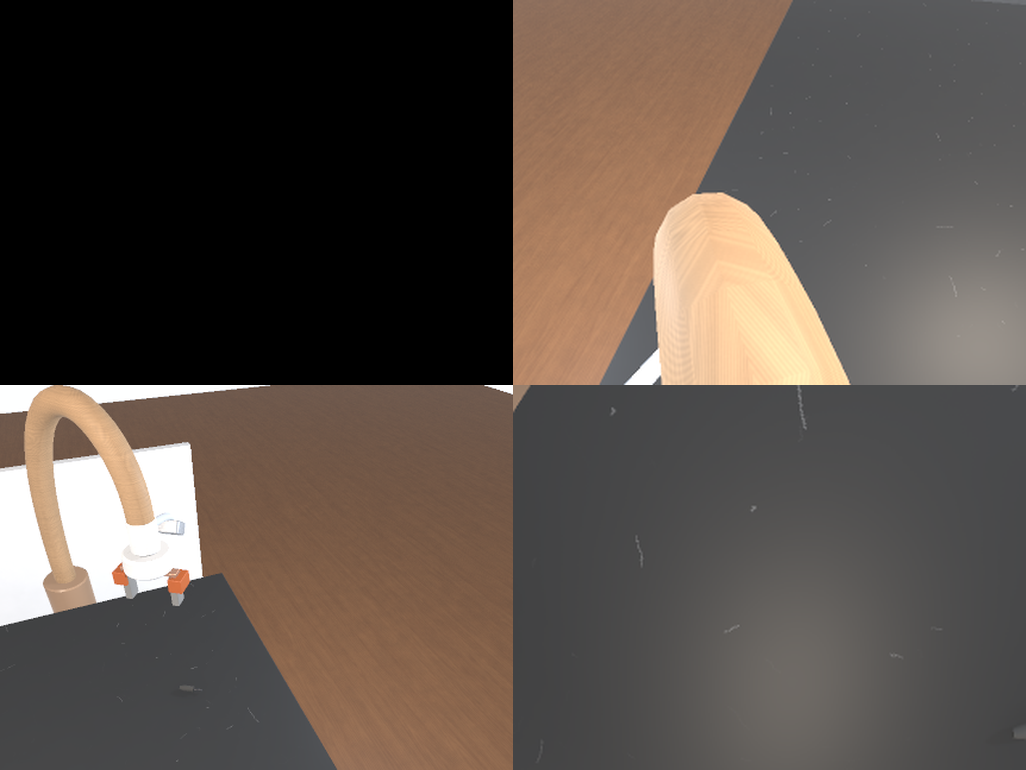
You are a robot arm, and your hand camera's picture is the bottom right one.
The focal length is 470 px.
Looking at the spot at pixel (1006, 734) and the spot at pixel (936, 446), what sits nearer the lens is the spot at pixel (936, 446).
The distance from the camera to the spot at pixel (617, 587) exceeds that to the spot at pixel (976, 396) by 65 mm.
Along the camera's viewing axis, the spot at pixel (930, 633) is 197 mm out.
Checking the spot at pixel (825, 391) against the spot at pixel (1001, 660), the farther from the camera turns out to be the spot at pixel (1001, 660).
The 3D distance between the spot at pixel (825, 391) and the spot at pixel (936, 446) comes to 44 mm.
